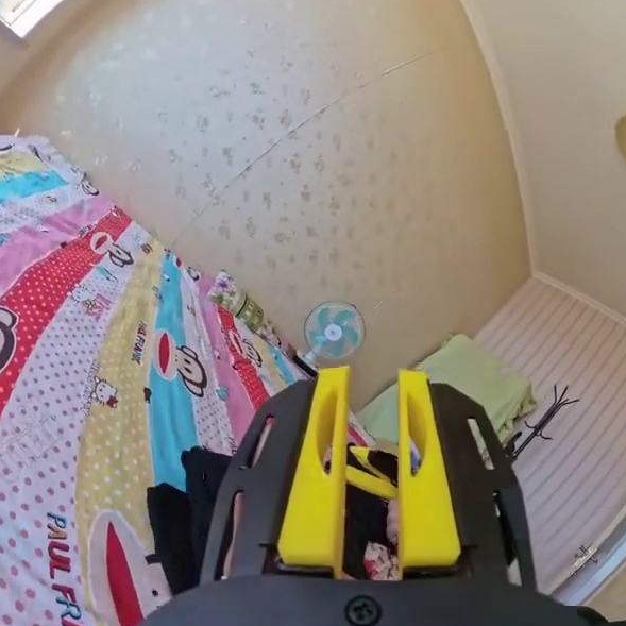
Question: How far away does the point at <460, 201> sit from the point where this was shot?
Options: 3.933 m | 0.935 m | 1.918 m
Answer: 1.918 m

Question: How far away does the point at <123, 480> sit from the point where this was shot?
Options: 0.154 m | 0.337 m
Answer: 0.337 m

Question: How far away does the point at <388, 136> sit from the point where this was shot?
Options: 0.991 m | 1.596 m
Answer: 1.596 m

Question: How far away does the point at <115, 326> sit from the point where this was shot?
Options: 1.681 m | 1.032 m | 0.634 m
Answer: 0.634 m

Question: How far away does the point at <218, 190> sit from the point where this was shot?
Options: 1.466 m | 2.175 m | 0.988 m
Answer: 1.466 m

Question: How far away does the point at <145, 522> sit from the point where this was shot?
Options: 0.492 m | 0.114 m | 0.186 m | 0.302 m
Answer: 0.302 m

